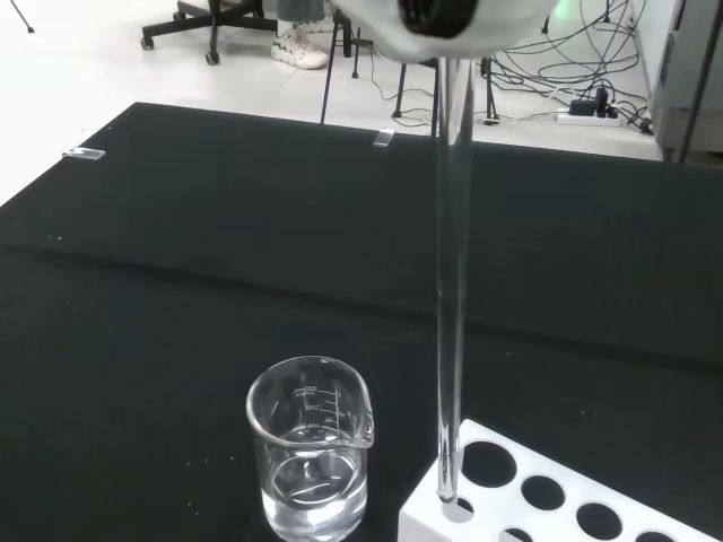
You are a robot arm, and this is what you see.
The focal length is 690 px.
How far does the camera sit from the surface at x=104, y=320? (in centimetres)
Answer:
58.3 centimetres.
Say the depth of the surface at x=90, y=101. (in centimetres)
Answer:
275.0 centimetres.
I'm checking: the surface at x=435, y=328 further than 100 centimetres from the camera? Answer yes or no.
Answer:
No.
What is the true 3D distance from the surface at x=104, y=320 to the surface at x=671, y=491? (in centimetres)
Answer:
44.9 centimetres.
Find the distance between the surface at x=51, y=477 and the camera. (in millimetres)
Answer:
460 millimetres.
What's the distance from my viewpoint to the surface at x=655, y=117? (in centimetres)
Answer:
246.4 centimetres.
